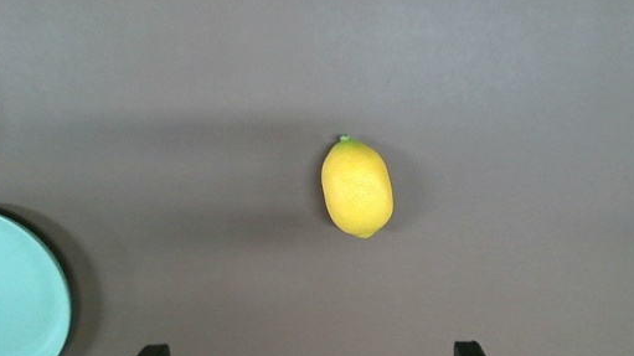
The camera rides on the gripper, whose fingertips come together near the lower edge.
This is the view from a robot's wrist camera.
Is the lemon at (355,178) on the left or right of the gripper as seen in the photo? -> right
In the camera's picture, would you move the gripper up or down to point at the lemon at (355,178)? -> up
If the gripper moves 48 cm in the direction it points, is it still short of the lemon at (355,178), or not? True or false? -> False.
